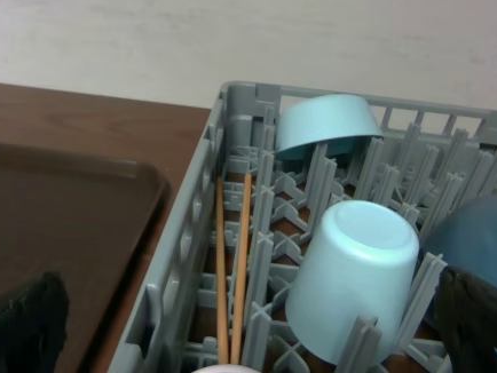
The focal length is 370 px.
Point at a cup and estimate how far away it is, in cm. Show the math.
Position in the image: (352, 283)
Edges: (299, 270), (407, 296)
Apparent size = √((407 - 299)² + (296 - 270)²) = 111 px
True size ≈ 6.4 cm
Distance = focal length · true size / apparent size = 370 · 6.4 / 111 = 21.3 cm
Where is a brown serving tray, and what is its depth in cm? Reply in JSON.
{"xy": [2, 212], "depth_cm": 35.8}
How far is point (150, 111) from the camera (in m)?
0.595
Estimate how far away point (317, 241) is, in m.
0.222
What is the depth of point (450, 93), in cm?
56.9
